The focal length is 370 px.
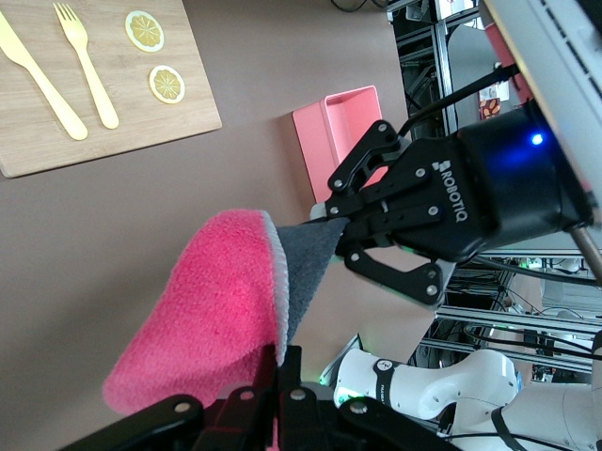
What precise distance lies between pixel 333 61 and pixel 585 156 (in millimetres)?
890

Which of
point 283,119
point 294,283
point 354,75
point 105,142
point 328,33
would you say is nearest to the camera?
point 294,283

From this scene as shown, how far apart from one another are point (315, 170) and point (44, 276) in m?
0.55

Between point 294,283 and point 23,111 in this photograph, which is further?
point 23,111

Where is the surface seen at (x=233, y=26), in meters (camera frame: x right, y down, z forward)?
(-0.134, -0.388, 0.691)

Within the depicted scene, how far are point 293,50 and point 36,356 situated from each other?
74.7 centimetres

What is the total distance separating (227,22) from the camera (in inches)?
26.72

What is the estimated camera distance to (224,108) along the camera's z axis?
673mm

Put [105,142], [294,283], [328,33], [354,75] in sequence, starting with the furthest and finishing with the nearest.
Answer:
[354,75]
[328,33]
[105,142]
[294,283]

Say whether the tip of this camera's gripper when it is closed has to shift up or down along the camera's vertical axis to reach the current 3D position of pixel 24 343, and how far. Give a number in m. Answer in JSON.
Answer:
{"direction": "down", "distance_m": 0.077}

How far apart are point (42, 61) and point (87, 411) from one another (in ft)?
1.50

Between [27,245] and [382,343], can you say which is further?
[382,343]

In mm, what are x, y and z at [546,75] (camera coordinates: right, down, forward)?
(118, -75, 176)

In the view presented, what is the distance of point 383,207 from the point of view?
255 mm

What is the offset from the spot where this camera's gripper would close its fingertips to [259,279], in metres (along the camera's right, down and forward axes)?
(-0.011, -0.039, 0.009)

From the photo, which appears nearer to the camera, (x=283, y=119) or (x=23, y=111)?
(x=23, y=111)

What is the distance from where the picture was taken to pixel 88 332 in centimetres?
49.5

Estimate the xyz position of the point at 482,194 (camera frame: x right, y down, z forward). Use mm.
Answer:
(109, -22, 222)

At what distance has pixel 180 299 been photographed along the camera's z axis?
0.17 m

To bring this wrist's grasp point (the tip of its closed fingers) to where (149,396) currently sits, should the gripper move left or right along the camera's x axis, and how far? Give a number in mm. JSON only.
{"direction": "left", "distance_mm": 59}

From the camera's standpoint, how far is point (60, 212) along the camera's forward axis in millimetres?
469

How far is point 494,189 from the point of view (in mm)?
213

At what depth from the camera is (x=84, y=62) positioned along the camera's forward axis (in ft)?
1.58

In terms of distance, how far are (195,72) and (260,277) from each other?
55.3 cm

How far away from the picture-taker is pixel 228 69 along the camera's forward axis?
680mm

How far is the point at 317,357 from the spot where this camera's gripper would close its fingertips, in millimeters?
759

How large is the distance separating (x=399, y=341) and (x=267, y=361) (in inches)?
46.77
